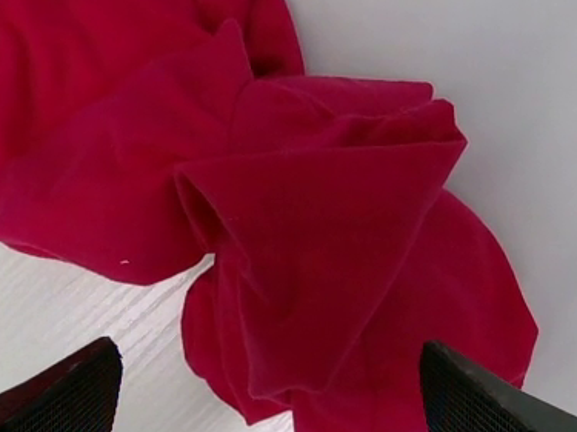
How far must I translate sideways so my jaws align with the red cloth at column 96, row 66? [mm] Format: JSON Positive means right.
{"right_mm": -75}
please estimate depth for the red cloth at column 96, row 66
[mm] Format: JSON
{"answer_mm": 255}
